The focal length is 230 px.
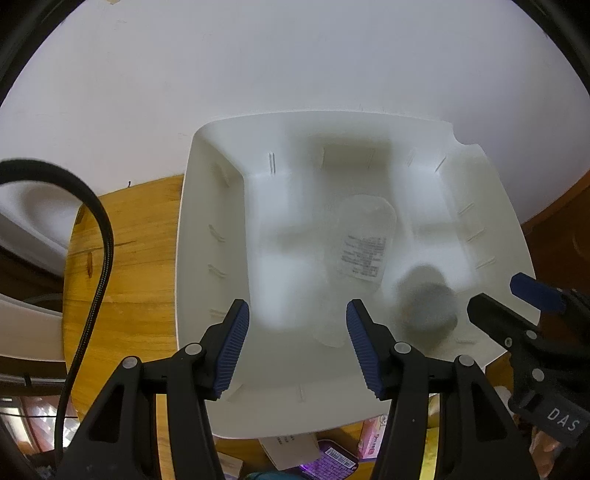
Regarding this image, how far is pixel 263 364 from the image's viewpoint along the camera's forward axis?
19.3cm

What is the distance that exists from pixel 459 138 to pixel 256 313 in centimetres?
36.2

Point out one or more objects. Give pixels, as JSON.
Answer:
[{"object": "clear packet", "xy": [363, 240]}, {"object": "pouch", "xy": [428, 307]}, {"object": "glossy yellow wooden table", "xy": [129, 259]}, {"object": "white bin", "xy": [207, 229]}]

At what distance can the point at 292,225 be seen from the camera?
24.4 cm

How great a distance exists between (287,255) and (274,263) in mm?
15

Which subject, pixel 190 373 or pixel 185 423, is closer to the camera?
pixel 185 423

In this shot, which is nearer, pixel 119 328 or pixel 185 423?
pixel 185 423

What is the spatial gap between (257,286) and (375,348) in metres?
0.165

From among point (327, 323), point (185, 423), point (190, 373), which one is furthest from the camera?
point (327, 323)

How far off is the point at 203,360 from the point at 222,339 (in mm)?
13

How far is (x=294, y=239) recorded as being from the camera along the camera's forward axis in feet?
0.782

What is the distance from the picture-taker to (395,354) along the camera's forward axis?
0.067 m

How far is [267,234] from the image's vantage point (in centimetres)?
24.2

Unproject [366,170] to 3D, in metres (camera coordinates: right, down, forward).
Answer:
(0.092, -0.095, 0.265)

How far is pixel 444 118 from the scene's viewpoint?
22.0 centimetres

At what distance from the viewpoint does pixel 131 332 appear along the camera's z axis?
0.227 meters

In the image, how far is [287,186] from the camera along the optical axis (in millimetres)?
261

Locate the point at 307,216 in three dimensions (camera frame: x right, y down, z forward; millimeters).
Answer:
(15, -32, 246)
